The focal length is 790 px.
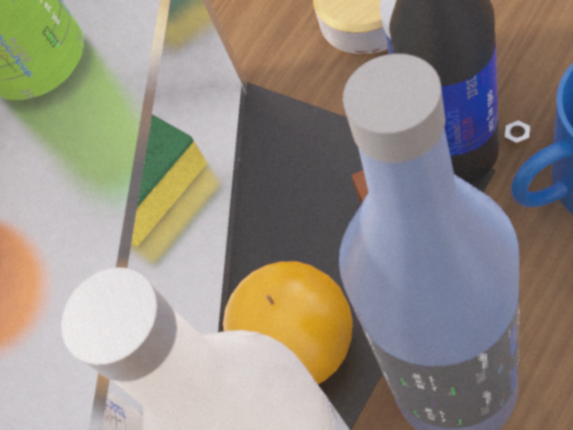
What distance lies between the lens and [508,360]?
1.297ft

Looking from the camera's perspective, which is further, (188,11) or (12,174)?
(188,11)

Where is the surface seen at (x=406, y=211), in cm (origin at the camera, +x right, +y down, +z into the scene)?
(4.2, -0.1, 28.0)

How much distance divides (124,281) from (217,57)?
0.406 meters

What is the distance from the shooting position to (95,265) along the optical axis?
402mm

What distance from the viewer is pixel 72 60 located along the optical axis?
18.18 inches

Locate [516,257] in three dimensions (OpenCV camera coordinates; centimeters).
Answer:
(9.4, 1.8, 33.0)

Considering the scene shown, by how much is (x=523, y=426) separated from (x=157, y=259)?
275mm

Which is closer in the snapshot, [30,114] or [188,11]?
[30,114]

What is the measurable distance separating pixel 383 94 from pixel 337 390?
0.308 meters

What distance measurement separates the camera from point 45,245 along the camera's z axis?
0.416 metres

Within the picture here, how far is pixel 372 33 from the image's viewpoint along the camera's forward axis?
2.026 ft

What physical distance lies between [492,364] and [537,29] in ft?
1.097

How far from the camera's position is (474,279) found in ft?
1.021

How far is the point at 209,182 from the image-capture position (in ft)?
1.982

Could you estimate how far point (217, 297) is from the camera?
1.820 ft

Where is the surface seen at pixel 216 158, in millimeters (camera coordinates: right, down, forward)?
(-54, -44, 614)

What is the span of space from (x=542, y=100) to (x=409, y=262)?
1.082ft

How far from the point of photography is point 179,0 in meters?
0.562

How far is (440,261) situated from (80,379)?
0.181 meters
